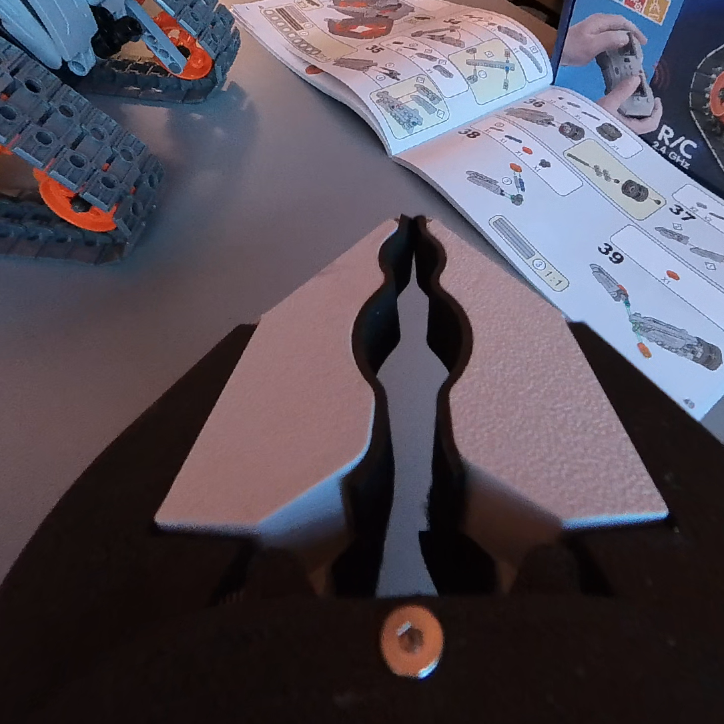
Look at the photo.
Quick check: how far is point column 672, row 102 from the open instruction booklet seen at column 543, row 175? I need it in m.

0.077 m

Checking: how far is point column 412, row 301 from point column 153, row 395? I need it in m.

0.103 m

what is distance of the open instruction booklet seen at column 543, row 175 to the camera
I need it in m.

0.253 m

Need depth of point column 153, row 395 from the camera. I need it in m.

0.207 m

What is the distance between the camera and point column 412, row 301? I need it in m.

0.225 m

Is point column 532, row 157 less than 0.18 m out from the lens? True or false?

false

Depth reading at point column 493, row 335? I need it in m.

0.092 m

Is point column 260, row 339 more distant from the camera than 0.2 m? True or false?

false

